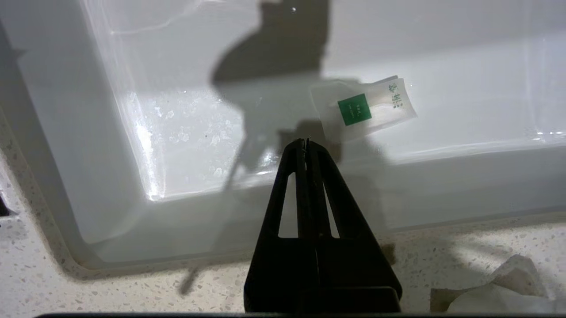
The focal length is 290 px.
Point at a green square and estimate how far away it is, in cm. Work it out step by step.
Location: (354, 108)
Edges: (341, 113), (368, 105)
Size in the image = sqrt((368 - 341)^2 + (113 - 105)^2) = 28 px
Real size: about 2.8 cm
Depth = focal length * real size / size in the image = 290 * 2.8 / 28 = 29.0 cm
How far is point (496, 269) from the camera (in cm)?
21.4
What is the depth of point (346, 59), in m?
0.300
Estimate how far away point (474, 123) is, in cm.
31.1
